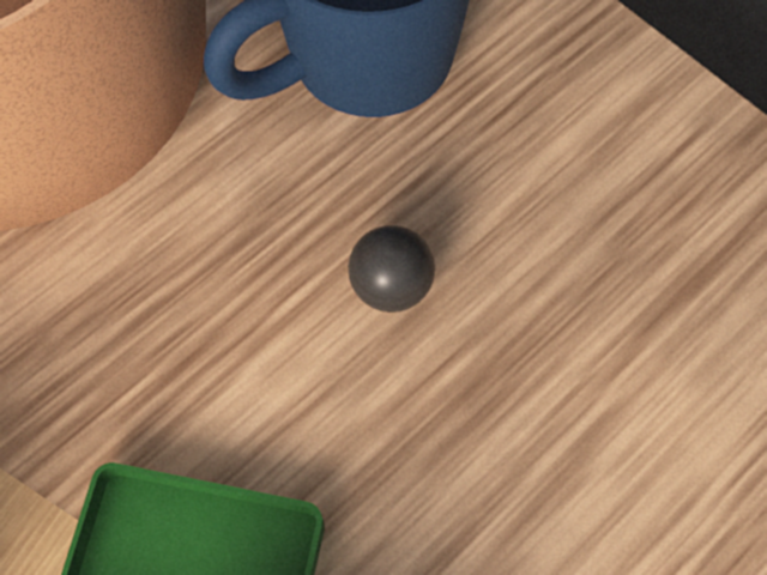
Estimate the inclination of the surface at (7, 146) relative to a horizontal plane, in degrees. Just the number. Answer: 86
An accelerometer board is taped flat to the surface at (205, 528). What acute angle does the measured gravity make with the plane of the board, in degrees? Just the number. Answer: 90
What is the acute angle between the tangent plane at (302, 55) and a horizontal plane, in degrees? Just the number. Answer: 86
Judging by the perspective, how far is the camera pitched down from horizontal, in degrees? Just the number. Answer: 67
